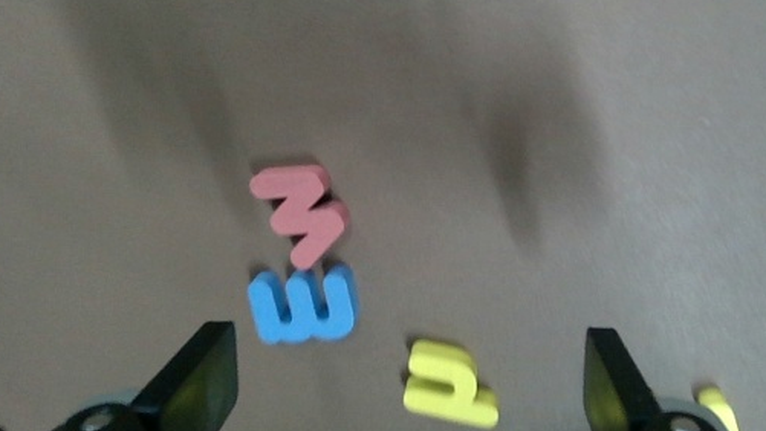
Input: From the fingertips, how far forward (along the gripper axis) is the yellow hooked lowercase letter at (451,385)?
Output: Still 4 cm.
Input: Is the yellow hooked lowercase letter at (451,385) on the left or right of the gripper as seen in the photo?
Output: For the yellow hooked lowercase letter at (451,385), it's right.
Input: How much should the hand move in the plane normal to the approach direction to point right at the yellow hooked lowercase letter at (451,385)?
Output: Aligning the claw with the yellow hooked lowercase letter at (451,385) in the gripper's own frame takes 1 cm to the right and 3 cm down.
